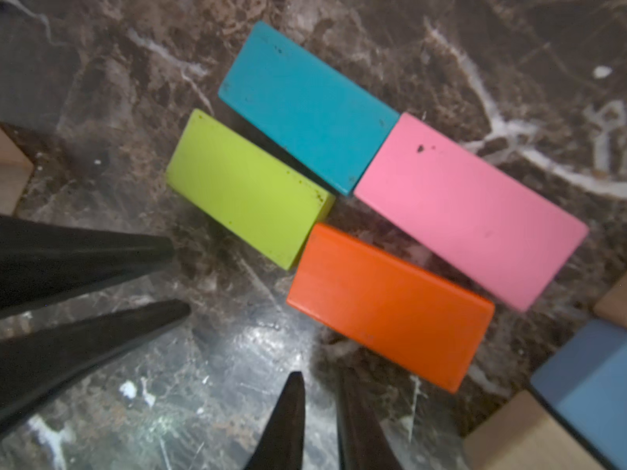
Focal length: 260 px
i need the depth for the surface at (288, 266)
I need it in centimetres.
9.2cm

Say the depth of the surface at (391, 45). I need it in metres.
0.095m

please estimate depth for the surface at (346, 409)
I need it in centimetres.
7.4cm

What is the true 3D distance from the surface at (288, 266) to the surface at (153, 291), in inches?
3.0in

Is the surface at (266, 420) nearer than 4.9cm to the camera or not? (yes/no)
No

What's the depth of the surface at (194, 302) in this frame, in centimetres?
12.0cm

